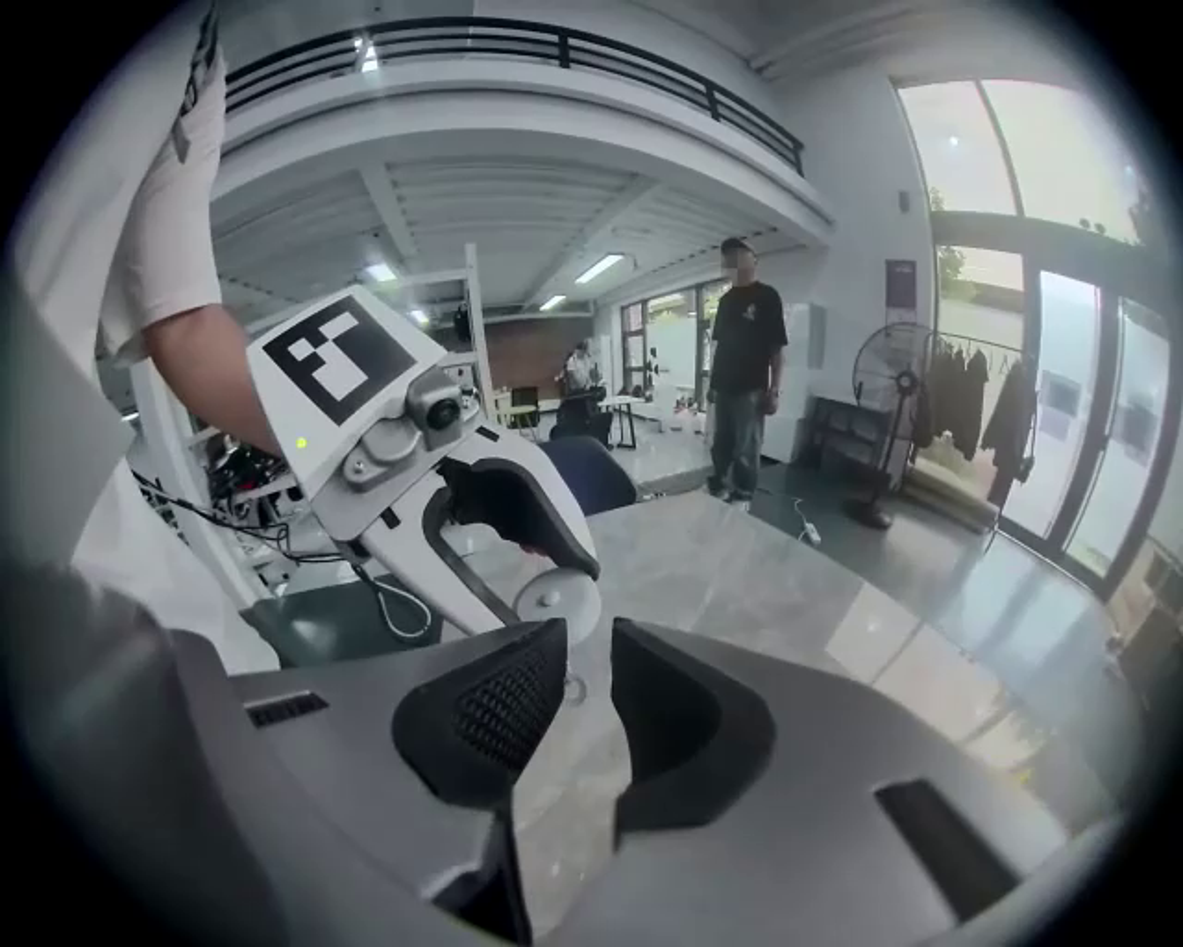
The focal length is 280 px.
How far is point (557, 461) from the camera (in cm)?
90.7
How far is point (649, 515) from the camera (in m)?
0.632
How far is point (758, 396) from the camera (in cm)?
147.4
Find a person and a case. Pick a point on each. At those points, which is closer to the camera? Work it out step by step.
Person: pixel (743, 368), depth: about 145.2 cm
Case: pixel (553, 598), depth: about 14.2 cm
Comparison: 14.2 < 145.2
Closer: case
